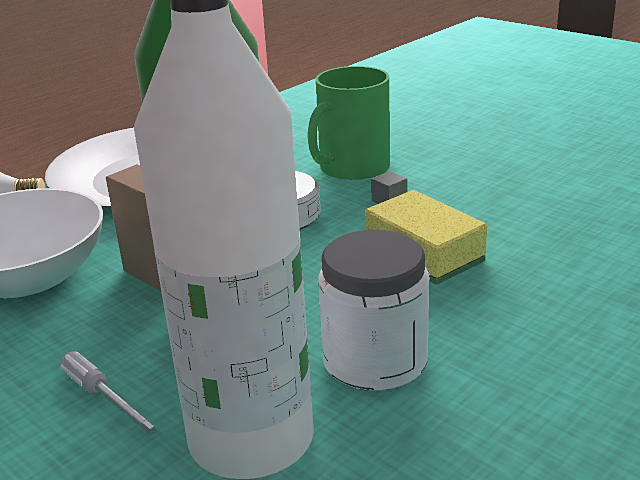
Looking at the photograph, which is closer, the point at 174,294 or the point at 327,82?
the point at 174,294

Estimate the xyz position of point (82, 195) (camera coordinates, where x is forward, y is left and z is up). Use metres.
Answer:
(0.805, 0.231, 0.043)

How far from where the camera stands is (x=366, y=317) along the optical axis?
0.570m

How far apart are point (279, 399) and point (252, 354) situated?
4.3 centimetres

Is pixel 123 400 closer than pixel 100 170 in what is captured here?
Yes

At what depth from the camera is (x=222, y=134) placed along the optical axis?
42.6cm

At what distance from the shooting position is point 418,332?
1.943 feet

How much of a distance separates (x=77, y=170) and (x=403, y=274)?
1.754 ft

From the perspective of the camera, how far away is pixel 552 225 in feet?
2.671

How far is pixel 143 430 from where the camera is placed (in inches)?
22.98

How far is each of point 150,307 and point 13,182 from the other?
26.7 cm

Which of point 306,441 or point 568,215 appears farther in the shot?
point 568,215

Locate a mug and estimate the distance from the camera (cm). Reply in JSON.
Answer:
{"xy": [351, 122], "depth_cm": 89.6}

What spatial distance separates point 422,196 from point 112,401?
1.169 ft

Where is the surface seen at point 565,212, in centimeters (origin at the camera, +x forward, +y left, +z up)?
(83.6, -24.9, 2.8)

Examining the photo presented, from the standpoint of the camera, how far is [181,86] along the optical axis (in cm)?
42.6

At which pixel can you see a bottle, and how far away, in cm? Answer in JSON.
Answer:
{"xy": [227, 245], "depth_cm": 45.3}

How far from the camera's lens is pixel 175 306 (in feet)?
1.597

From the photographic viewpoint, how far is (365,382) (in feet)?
1.963
